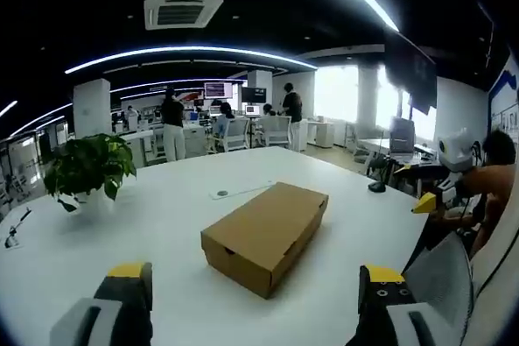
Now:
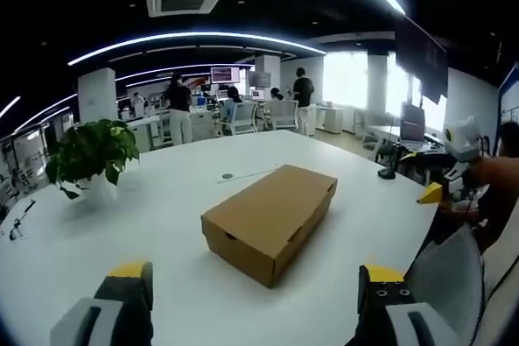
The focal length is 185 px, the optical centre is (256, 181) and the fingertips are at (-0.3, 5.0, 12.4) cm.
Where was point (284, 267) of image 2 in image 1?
[280, 279]
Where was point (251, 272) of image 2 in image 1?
[248, 284]
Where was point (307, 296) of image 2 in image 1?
[303, 305]
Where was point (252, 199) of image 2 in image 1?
[248, 216]
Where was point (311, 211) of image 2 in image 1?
[304, 226]
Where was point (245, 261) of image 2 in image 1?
[243, 274]
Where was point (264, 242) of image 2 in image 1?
[261, 256]
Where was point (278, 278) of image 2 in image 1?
[275, 290]
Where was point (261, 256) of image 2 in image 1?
[258, 269]
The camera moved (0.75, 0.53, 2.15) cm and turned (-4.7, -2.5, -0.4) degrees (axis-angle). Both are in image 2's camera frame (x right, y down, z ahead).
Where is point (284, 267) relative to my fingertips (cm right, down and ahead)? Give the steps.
Same point in image 1: (280, 279)
Lens distortion: too large to triangulate
Depth ≈ 29.5 cm
Right of the camera ≈ 4.8 cm
Down from the camera ≈ 15.0 cm
From the fingertips = (right, down, depth) - fingertips = (4.8, 15.0, 29.5) - (-0.3, 5.0, 12.4) = (5.1, 10.0, 17.1) cm
Between the fingers? no
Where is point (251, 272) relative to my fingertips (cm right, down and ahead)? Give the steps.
Same point in image 1: (248, 284)
Lens distortion: too large to triangulate
Depth ≈ 28.7 cm
Right of the camera ≈ -0.8 cm
Down from the camera ≈ 15.5 cm
From the fingertips = (right, down, depth) - fingertips = (-0.8, 15.5, 28.7) - (-0.3, 5.0, 12.4) = (-0.5, 10.5, 16.3) cm
Between the fingers? no
